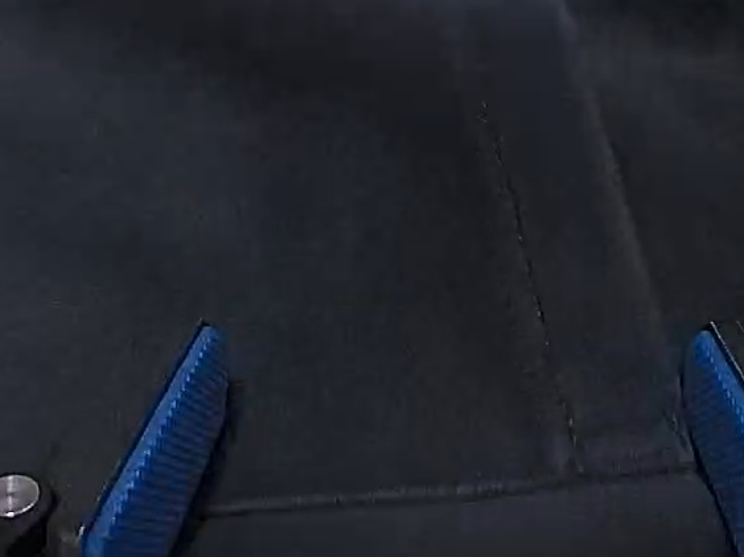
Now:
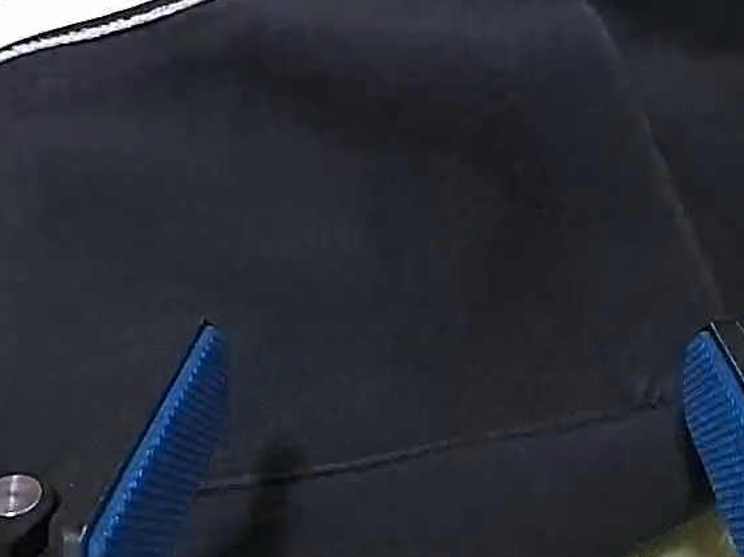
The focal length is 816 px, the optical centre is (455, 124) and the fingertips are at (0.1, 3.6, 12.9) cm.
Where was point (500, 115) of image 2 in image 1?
[433, 83]
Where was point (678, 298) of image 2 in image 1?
[625, 317]
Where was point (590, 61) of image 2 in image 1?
[541, 34]
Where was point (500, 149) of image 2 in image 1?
[433, 123]
